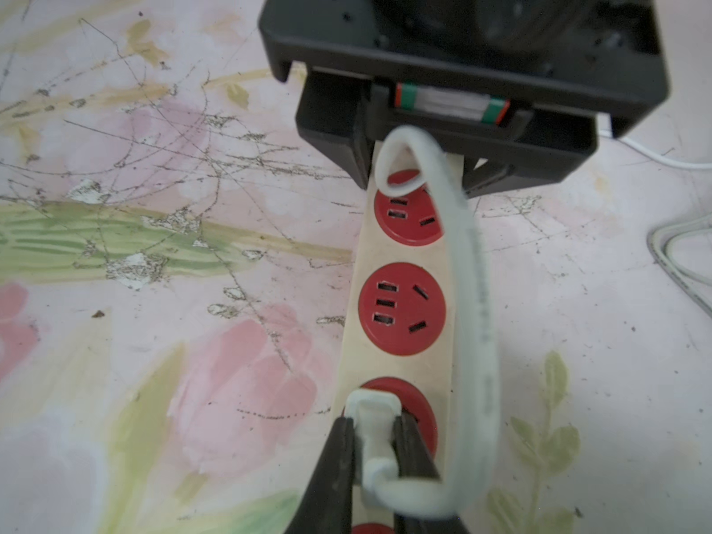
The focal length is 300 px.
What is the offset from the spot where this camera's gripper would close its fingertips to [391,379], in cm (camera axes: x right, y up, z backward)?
(0.8, 1.0, -1.8)

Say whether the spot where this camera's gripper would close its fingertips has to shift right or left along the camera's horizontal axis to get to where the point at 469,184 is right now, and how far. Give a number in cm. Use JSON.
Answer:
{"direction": "right", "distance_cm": 4.6}

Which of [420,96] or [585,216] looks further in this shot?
[585,216]

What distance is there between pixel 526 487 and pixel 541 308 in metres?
0.082

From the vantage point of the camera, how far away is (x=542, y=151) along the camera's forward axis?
87mm

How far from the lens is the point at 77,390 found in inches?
5.74

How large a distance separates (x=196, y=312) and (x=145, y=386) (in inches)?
1.47

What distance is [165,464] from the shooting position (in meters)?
0.139

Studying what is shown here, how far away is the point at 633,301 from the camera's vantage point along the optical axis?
165 mm

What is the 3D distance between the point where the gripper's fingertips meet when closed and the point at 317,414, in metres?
0.058

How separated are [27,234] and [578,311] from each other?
0.984 feet

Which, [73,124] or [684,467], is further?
[73,124]

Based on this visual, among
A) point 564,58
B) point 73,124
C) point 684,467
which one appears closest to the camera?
point 564,58

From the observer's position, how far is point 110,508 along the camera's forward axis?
0.439ft

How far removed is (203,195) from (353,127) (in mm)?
114

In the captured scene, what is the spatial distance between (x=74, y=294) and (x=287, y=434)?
0.413 feet

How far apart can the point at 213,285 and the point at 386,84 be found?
129mm

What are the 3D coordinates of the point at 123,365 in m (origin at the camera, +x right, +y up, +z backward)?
(-0.111, -0.044, -0.149)

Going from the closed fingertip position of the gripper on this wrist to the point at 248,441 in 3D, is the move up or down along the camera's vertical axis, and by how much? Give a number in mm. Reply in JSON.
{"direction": "down", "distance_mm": 26}

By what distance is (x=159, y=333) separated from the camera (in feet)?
0.505

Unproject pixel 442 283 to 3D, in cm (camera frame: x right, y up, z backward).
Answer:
(3.6, -0.6, -12.2)

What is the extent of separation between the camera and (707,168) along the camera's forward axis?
19.3 cm

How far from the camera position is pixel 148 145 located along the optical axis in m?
0.183

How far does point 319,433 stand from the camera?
0.471 feet

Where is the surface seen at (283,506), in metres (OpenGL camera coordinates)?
(-0.032, -0.099, -0.135)

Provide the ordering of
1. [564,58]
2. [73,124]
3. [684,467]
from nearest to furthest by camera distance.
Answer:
[564,58] < [684,467] < [73,124]

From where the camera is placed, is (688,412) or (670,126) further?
(670,126)
